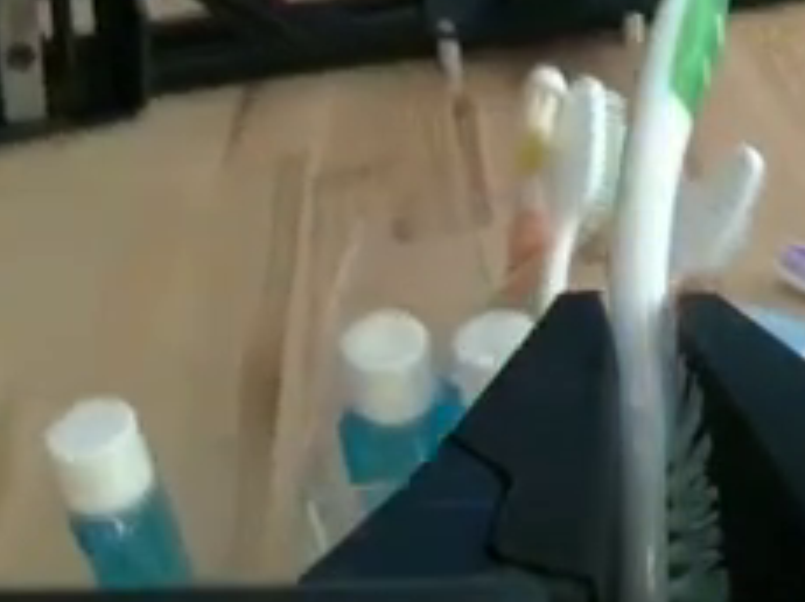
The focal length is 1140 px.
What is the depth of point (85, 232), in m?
0.531
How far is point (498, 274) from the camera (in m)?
0.474
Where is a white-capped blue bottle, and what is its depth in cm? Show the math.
Location: (400, 404)
Edge pixels: (340, 424), (439, 380)
Size in pixels = √((439 − 340)² + (424 − 380)²) = 108 px
Real size ≈ 3.0 cm
Depth = focal length × real size / size in pixels = 1140 × 3.0 / 108 = 31.7 cm
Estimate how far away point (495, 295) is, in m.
0.462
